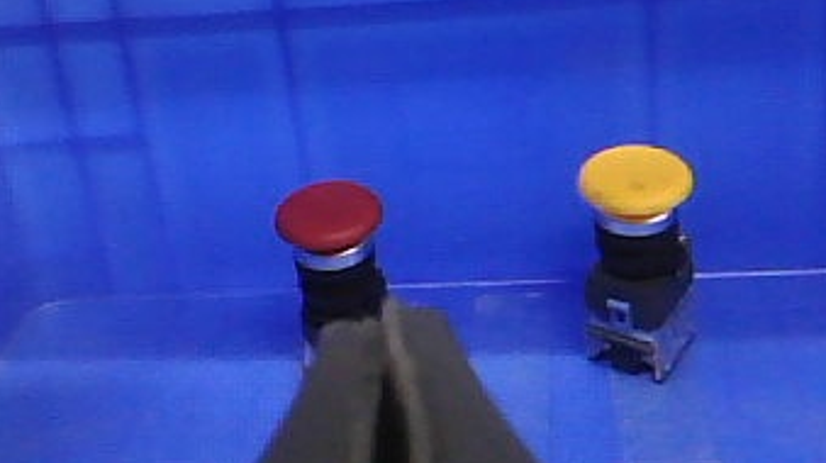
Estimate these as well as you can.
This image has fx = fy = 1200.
Is the red button at (330,215) more than 1.7 centimetres wide, edge to edge? True or false? true
What's the yellow button at (632,181)'s width in centimeters? 3.8
Let me know the depth of the red button at (330,215). (Unit: centimeters) 42.3
Depth estimate for the yellow button at (632,181), please. (Unit: centimeters) 41.7
